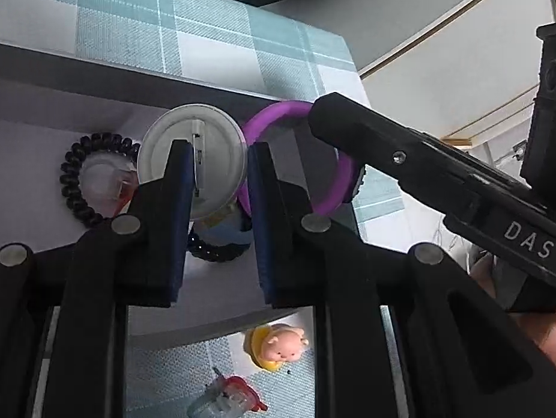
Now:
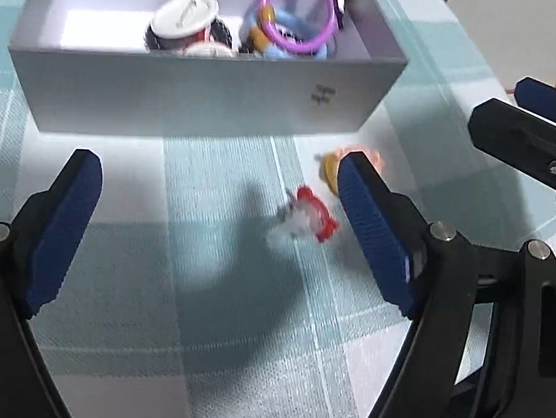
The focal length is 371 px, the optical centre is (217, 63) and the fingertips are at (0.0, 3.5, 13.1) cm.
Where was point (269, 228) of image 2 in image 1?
[197, 407]
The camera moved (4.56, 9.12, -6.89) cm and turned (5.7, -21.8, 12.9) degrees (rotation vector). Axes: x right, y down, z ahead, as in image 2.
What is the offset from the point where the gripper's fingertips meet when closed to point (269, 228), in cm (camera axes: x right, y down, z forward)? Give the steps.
Same point in image 1: (197, 407)
Lens distortion: too large to triangulate
Estimated depth ≈ 16.2 cm
Right of the camera ≈ 2.5 cm
Down from the camera ≈ 7.8 cm
Offset = (right, down, depth) − fingertips = (2.5, 7.8, 16.2) − (0.0, 3.5, 13.1) = (2.5, 4.3, 3.1) cm
Between the fingers? no
